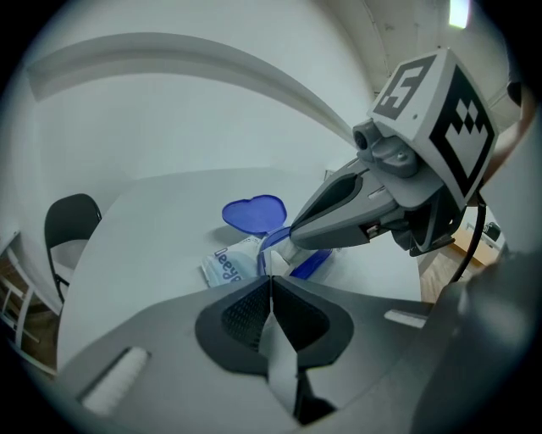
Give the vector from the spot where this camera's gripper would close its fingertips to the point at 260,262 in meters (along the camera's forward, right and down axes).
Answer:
(0.023, -0.019, -0.001)

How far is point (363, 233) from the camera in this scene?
0.255 ft

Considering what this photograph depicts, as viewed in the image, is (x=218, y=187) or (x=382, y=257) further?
(x=218, y=187)

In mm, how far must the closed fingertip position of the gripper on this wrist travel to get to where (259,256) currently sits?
34

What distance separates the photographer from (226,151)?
2.502 feet

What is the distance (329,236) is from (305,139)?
55.07 inches

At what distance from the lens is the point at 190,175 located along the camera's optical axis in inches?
22.94

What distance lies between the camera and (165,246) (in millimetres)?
159

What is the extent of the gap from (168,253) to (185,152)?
0.69 metres

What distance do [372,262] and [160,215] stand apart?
0.43 m

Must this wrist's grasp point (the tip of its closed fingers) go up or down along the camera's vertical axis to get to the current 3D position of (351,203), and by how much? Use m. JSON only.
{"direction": "up", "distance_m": 0.061}

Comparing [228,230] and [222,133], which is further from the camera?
[222,133]

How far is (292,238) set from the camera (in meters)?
0.12

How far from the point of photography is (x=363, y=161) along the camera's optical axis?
0.346 feet

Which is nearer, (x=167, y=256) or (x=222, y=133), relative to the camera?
(x=167, y=256)

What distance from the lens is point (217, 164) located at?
2.489 ft

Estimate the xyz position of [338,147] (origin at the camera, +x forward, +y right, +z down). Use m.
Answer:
(1.761, 1.076, -1.060)

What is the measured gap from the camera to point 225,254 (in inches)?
5.53

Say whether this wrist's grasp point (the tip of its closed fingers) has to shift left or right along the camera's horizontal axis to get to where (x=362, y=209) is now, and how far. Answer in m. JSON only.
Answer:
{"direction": "right", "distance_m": 0.052}

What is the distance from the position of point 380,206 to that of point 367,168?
0.174ft

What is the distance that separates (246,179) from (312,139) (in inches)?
44.86

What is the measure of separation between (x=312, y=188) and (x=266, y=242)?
46.6cm

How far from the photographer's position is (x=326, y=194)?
0.430 ft

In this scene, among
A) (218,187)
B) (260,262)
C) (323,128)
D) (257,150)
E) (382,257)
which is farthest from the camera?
(323,128)

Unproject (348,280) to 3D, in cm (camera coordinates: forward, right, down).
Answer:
(14.7, 10.6, 9.2)

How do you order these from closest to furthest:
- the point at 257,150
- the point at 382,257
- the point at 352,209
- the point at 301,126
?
the point at 352,209
the point at 382,257
the point at 257,150
the point at 301,126

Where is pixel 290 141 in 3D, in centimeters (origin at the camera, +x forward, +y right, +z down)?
(109.1, 18.8, -66.7)
